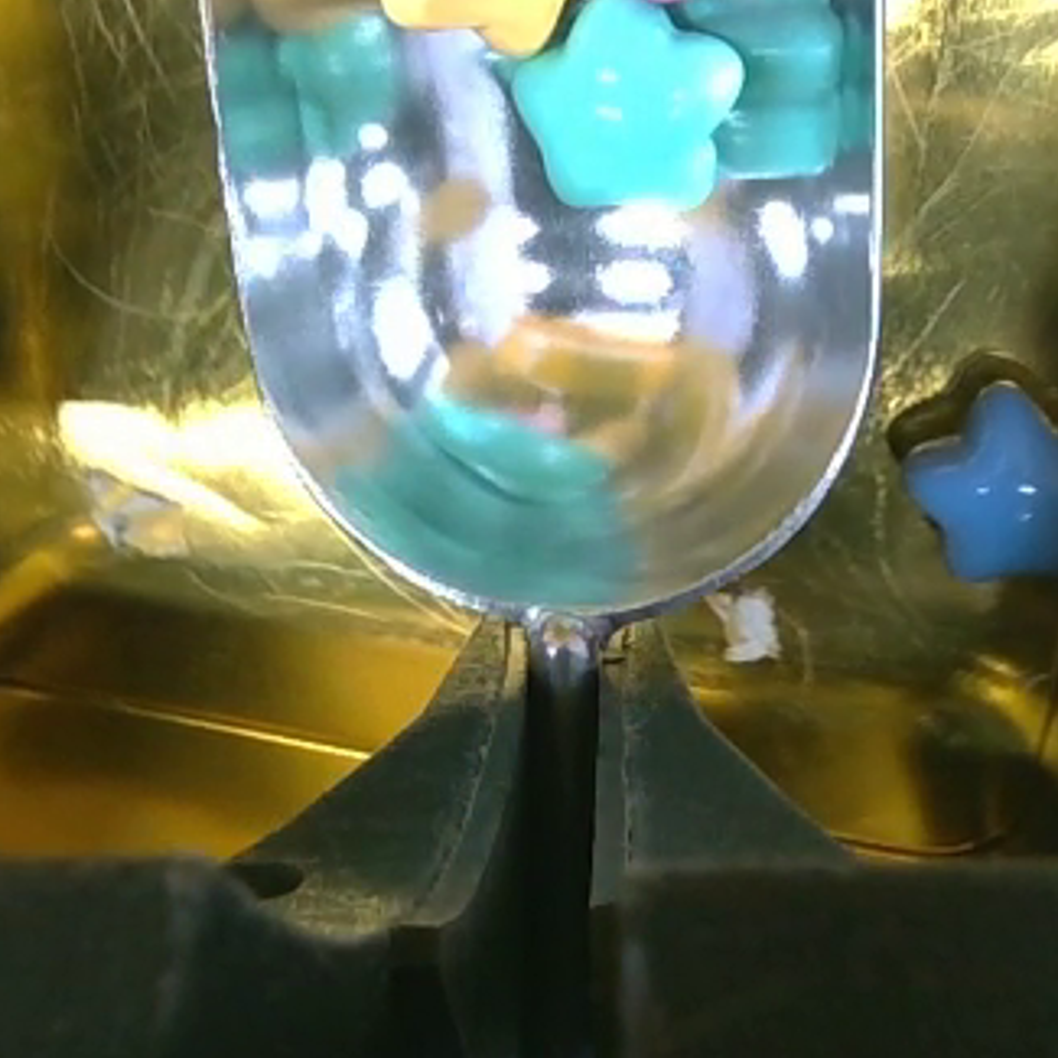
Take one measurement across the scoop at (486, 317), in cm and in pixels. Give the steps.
Real size ≈ 5.9 cm
Edges: (245, 317), (877, 317)
Apparent size = 877 - 245 = 632 px
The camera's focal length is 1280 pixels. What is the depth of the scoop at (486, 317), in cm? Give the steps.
Depth = focal length * real size / apparent size = 1280 * 5.9 / 632 = 11.9 cm
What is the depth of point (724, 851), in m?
0.079
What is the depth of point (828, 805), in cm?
16.2
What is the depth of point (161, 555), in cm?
18.3
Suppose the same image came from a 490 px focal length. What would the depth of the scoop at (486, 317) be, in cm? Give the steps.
Depth = focal length * real size / apparent size = 490 * 5.9 / 632 = 4.6 cm
